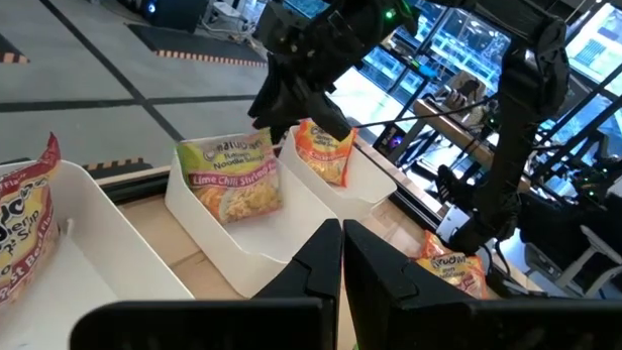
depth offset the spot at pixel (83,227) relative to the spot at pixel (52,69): -65 in.
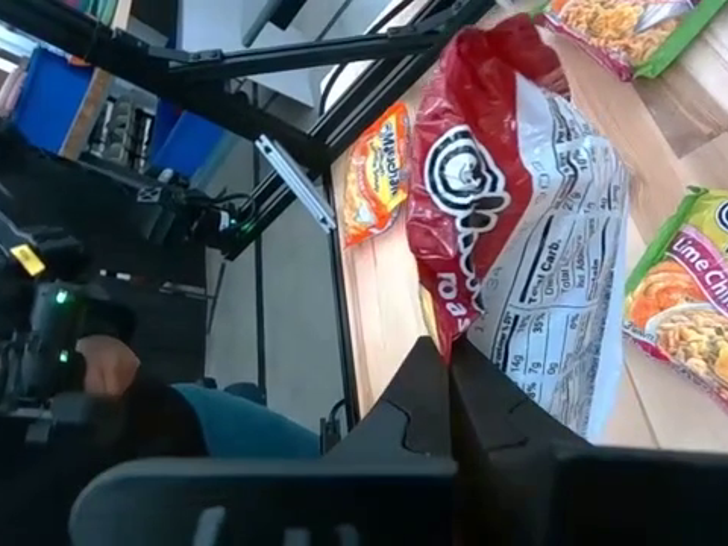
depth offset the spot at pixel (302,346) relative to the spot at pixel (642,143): 72 in.
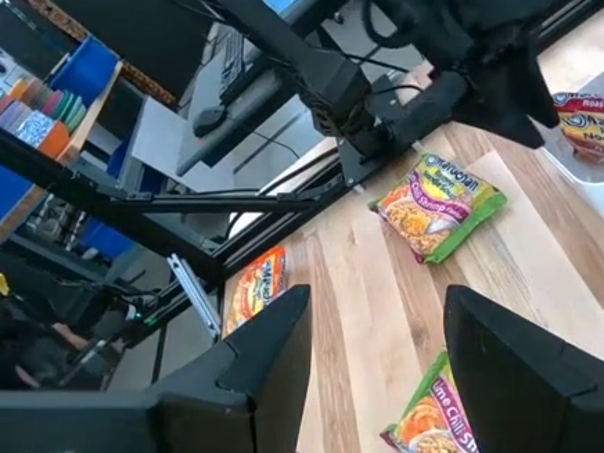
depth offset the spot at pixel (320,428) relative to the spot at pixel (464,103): 6 in.
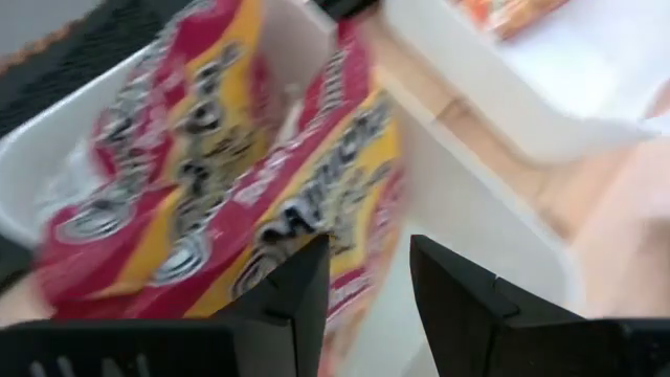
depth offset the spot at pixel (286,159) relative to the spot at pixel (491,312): 2 in.
